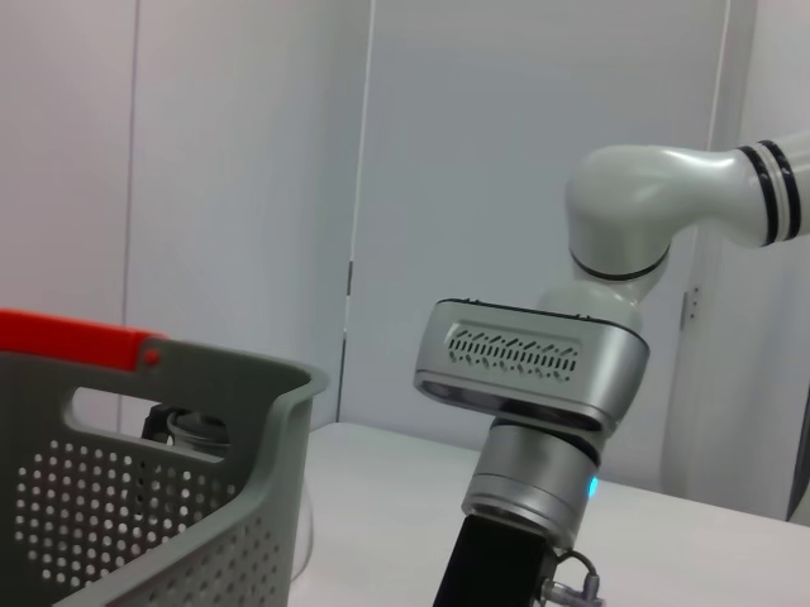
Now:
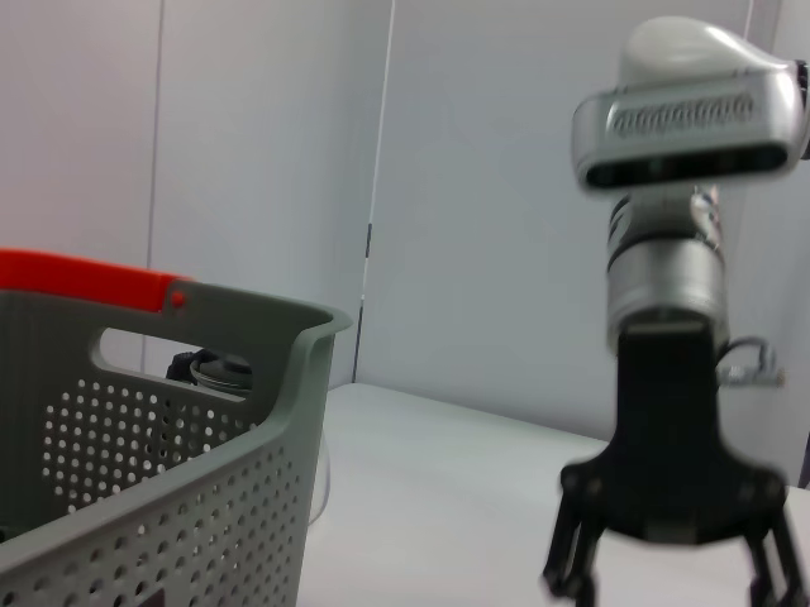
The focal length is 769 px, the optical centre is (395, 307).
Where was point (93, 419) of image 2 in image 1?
[66, 481]
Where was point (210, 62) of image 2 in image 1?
[186, 109]
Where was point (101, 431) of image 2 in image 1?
[75, 494]
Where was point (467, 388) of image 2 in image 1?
[452, 425]
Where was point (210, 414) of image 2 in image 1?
[187, 475]
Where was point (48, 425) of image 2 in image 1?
[21, 487]
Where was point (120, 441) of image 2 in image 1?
[95, 504]
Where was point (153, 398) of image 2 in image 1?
[128, 460]
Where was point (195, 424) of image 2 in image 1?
[171, 486]
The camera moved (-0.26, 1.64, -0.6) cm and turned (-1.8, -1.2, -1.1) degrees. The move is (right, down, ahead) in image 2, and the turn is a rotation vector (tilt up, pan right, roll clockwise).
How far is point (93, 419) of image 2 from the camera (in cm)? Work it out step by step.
In image 1: (66, 481)
Lens distortion: small
With the camera's turn undone = (66, 481) rotated by (1.8, 1.2, 1.1) degrees = (84, 448)
Disparity in y = 448 - 419 = 29 px
Pixels from centre = 448 - 307 = 141 px
Depth = (focal length * move down - pixels from centre * move ahead) / disparity = (769 * 1.64 - 141 * (-0.6)) / 29 = (1261.16 - (-84.6)) / 29 = 1345.76 / 29 = 46.4 cm
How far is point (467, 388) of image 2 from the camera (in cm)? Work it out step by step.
In image 1: (452, 425)
Lens distortion: small
With the camera's turn undone = (452, 425) rotated by (1.8, 1.2, 1.1) degrees = (466, 402)
Disparity in y = 402 - 388 = 14 px
Pixels from centre = 402 - 307 = 95 px
Depth = (focal length * move down - pixels from centre * move ahead) / disparity = (769 * 1.64 - 95 * (-0.6)) / 14 = (1261.16 - (-57)) / 14 = 1318.16 / 14 = 94.2 cm
